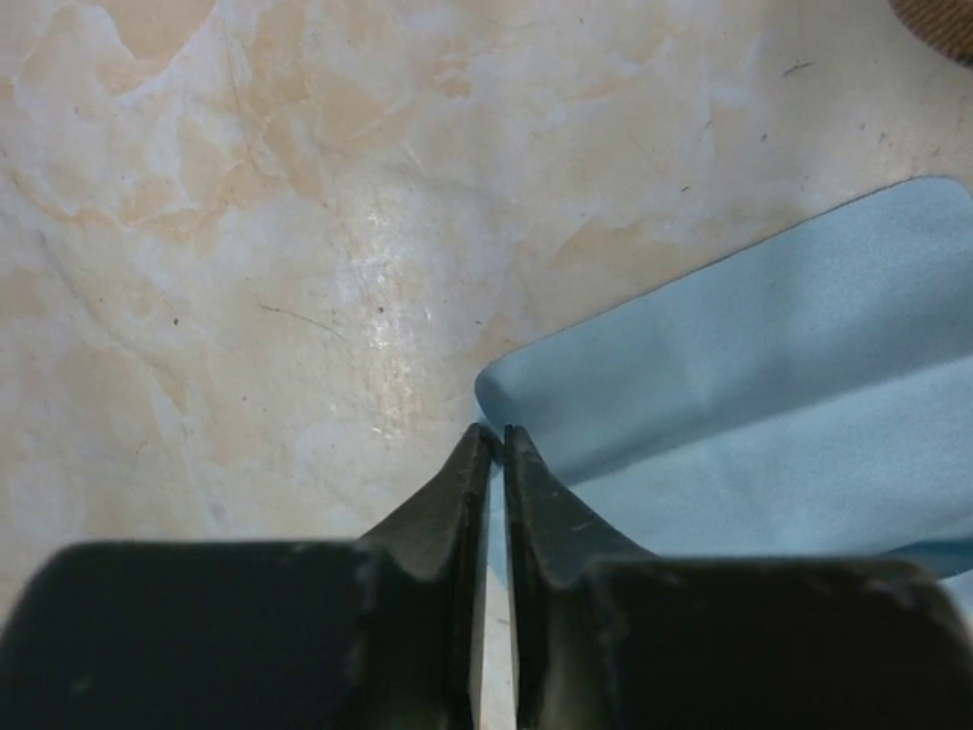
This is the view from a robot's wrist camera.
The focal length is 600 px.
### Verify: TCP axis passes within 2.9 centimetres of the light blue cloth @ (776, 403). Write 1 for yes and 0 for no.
0

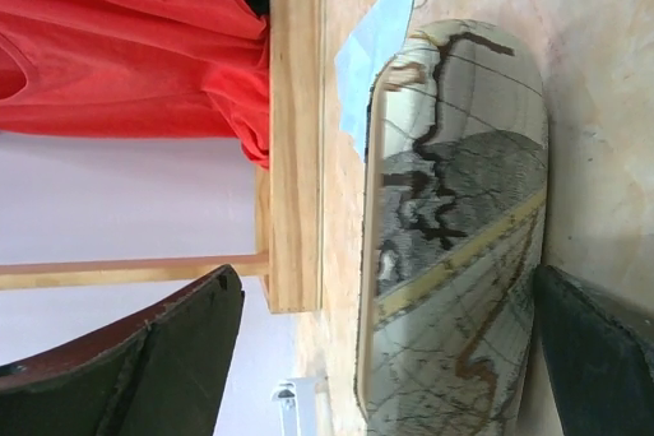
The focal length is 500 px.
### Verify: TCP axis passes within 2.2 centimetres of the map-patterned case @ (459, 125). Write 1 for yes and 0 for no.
0

